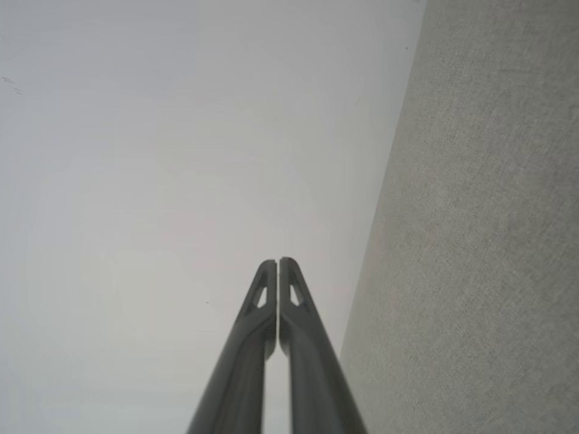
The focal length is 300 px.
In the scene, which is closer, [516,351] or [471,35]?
[516,351]

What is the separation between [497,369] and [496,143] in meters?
0.146

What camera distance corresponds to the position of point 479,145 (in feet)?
0.706

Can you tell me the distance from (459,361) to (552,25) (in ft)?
0.740

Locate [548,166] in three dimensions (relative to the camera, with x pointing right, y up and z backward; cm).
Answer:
(13.6, 2.7, -15.8)

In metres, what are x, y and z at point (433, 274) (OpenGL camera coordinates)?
(0.129, -0.052, -0.271)

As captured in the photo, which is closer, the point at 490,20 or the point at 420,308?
the point at 490,20

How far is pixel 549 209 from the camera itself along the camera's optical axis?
0.158 m

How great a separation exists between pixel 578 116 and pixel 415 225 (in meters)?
0.177

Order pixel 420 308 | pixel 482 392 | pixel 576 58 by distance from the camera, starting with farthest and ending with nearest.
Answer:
1. pixel 420 308
2. pixel 482 392
3. pixel 576 58

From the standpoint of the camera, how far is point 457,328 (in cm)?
23.3

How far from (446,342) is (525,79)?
0.650 ft

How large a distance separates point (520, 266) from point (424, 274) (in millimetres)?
114

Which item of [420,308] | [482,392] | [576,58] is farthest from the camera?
[420,308]

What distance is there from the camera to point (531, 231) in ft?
0.553

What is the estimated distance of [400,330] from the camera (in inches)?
13.14

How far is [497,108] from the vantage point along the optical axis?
197 mm

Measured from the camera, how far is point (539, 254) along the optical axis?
0.537ft

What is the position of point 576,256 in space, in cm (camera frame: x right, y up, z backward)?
(13.8, -1.9, -14.4)

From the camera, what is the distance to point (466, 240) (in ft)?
0.742

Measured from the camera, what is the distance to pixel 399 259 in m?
0.343

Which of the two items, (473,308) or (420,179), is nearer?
(473,308)

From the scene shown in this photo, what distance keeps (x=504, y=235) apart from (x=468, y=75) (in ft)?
0.422
